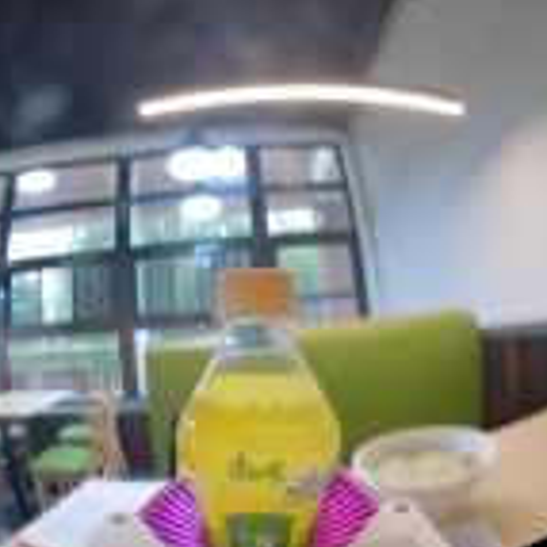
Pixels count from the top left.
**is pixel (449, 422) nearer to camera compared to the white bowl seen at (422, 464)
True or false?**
false

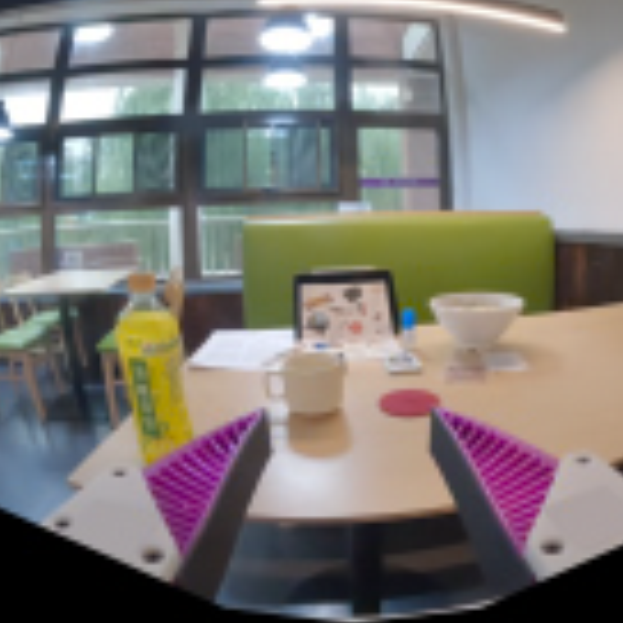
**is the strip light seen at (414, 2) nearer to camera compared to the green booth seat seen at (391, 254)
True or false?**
true

